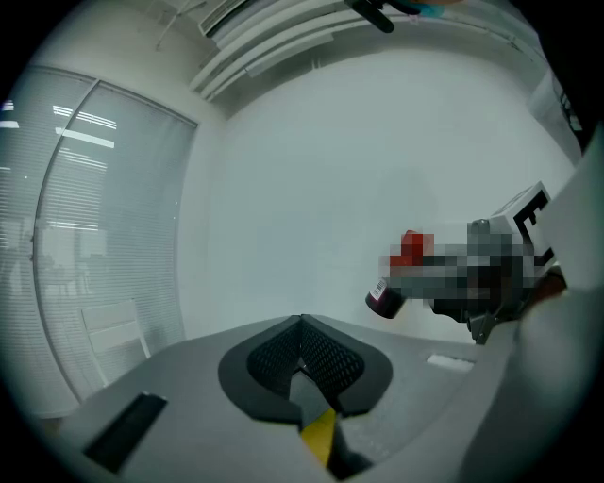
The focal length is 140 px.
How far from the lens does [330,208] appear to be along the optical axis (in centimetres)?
67.9

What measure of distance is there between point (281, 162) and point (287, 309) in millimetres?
882

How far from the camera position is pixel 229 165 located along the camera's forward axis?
1.071 meters

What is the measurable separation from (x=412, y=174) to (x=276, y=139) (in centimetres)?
88.0

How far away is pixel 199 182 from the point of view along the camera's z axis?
1.072 metres

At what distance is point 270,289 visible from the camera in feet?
2.599

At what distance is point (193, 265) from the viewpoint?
102.9 centimetres

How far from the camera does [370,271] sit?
1.911 ft

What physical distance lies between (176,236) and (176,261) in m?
0.202

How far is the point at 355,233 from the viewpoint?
0.622 metres

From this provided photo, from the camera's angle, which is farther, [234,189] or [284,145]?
[234,189]

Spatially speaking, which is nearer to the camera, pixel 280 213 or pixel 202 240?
pixel 280 213

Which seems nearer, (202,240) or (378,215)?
(378,215)

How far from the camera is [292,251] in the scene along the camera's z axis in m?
0.750

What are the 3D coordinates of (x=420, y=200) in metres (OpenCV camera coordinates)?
(0.523, -0.182, 0.507)

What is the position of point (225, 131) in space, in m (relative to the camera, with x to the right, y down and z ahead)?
(-0.826, -1.196, 1.205)

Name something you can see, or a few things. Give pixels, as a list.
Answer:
- bottle (385,300)

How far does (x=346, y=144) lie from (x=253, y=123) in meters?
0.930
